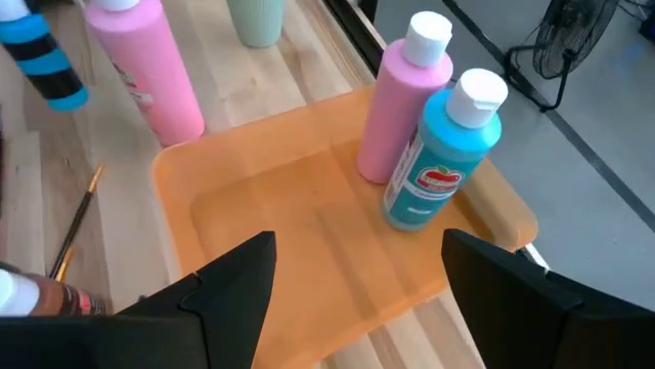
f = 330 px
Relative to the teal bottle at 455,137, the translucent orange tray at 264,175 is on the left in the image.
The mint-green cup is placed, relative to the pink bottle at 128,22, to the right in this shot.
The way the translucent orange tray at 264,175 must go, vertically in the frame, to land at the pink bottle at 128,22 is up.
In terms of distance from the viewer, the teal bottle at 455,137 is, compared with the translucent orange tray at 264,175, closer.
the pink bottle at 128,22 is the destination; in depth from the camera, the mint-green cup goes closer
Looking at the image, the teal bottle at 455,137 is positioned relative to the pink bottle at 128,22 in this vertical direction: down.
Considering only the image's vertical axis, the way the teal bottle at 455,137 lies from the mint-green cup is down.
